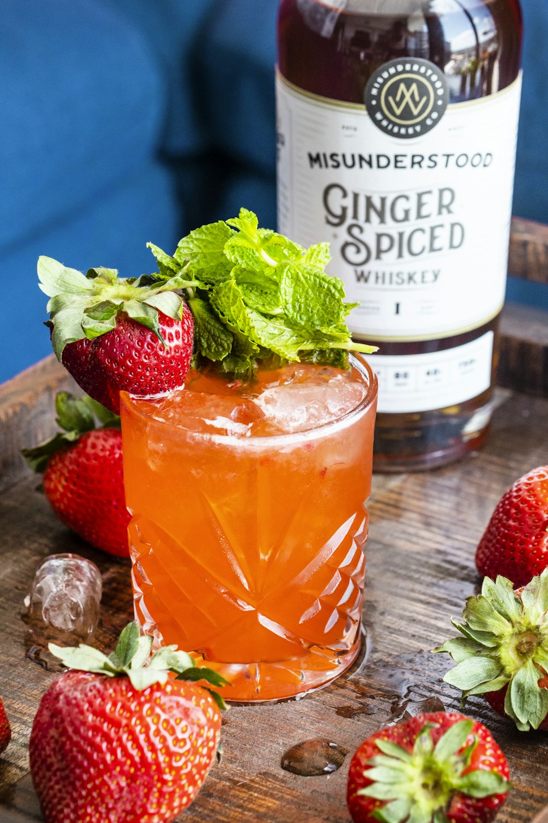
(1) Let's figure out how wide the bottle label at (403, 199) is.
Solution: 9.0 cm
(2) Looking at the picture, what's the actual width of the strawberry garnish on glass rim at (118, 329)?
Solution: 4.9 cm
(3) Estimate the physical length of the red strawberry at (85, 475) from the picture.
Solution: 6.0 cm
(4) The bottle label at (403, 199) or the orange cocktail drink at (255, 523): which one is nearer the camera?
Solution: The orange cocktail drink
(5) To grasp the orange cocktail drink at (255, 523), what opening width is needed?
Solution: 7.6 cm
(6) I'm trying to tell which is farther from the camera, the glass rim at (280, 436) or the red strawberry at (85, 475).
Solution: The red strawberry
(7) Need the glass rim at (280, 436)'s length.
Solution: 7.8 cm
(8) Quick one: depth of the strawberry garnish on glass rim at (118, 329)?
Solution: 51.2 cm
